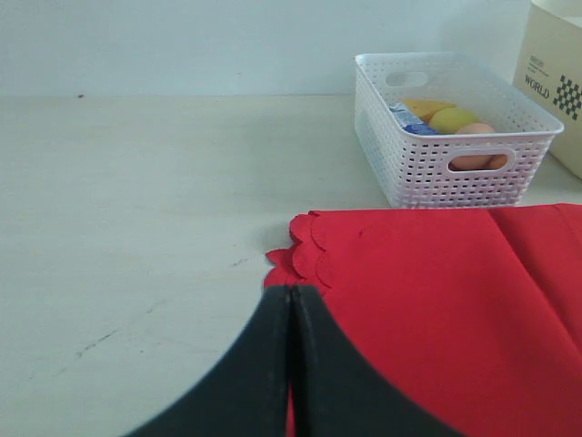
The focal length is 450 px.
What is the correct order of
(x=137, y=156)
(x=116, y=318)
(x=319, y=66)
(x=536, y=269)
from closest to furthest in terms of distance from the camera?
(x=116, y=318), (x=536, y=269), (x=137, y=156), (x=319, y=66)

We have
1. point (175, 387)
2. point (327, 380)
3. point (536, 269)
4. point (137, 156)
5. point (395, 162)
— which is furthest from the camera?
point (137, 156)

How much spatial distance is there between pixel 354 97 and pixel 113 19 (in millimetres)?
343

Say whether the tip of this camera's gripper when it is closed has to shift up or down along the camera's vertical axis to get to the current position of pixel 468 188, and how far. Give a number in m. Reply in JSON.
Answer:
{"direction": "up", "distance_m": 0.041}

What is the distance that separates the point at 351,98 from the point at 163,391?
489 mm

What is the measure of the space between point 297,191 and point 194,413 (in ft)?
1.32

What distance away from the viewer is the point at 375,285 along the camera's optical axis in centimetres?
34.8

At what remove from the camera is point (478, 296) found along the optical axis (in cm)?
34.2

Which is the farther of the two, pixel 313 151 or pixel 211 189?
pixel 313 151

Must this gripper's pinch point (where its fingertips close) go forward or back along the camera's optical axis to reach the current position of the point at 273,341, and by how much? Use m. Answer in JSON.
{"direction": "back", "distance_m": 0.033}

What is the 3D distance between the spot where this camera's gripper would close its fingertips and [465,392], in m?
0.21

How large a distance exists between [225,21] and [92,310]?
420mm

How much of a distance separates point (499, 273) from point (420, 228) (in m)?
0.07

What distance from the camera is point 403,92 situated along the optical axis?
57.3cm

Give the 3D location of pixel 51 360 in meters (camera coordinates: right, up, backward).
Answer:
(-0.158, -0.108, -0.301)

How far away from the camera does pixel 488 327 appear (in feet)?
1.05

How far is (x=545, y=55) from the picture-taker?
51.4 centimetres

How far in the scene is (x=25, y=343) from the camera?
0.31 m

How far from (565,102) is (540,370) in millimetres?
319

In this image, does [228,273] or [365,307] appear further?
[228,273]

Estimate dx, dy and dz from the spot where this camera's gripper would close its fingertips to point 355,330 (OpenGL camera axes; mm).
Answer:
(45, -62, -197)

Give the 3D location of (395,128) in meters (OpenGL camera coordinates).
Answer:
(0.095, 0.062, -0.400)

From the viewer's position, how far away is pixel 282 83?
0.66 meters

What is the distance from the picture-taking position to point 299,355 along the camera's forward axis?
0.295 ft

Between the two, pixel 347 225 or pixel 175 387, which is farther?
pixel 347 225

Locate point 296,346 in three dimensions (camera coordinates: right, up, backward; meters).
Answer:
(0.001, -0.032, -0.096)

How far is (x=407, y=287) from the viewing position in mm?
348
